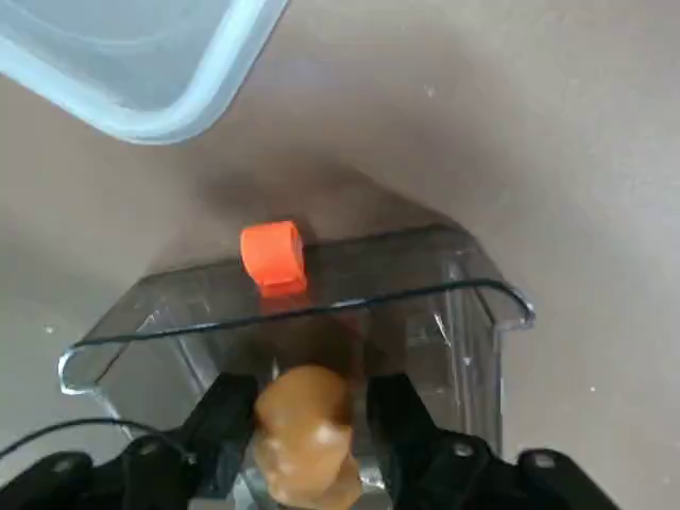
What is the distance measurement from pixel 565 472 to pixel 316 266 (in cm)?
8.3

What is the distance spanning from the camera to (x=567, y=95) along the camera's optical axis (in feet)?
0.378

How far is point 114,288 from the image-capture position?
0.154 m

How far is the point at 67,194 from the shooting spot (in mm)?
136

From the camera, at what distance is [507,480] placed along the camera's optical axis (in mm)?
89

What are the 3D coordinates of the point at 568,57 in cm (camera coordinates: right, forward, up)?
(6.1, 11.1, 5.5)

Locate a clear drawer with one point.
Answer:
(307, 329)

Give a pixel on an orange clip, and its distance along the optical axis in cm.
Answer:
(272,256), 11.3 cm

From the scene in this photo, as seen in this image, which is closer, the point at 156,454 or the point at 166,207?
the point at 156,454

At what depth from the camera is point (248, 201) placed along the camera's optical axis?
0.443ft

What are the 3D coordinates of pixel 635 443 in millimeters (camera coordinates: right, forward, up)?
(134, 186, -84)

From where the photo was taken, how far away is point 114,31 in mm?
111

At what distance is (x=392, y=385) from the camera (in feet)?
0.422

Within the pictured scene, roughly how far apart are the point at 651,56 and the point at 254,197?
119 millimetres

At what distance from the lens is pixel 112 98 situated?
11.9 cm

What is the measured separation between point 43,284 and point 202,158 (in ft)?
0.280

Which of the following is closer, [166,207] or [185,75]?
[185,75]

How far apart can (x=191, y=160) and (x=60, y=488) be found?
0.091 metres

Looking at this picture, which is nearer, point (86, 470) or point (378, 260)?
point (86, 470)
